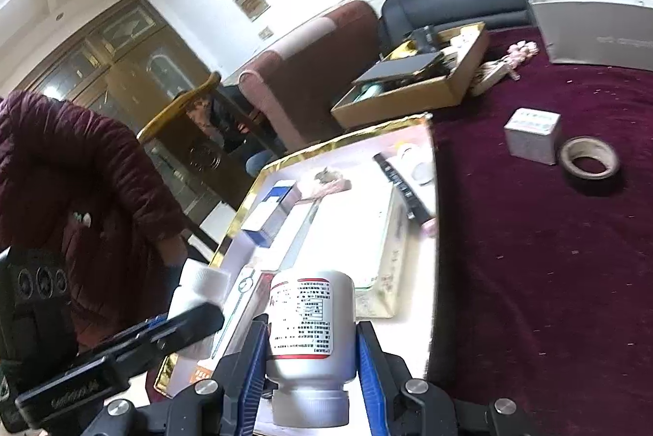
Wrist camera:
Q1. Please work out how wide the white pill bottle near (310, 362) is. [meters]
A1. Maybe 0.031 meters.

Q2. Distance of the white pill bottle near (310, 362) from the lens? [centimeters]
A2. 9.8 centimeters from the camera.

